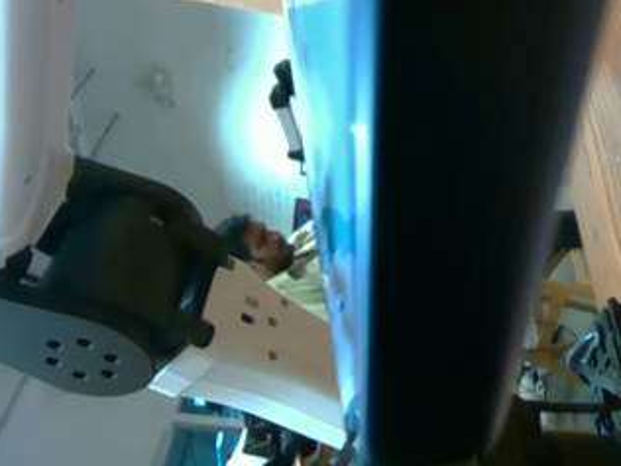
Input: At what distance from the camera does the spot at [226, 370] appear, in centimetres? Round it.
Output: 33 centimetres.
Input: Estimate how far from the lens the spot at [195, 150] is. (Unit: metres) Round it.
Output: 3.99 metres.
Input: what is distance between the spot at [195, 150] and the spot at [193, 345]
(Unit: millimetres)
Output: 3773 millimetres.
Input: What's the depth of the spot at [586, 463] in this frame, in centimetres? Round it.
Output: 41 centimetres.
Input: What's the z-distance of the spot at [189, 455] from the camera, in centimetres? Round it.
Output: 433 centimetres.
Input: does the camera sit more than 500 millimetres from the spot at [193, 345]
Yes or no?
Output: No.
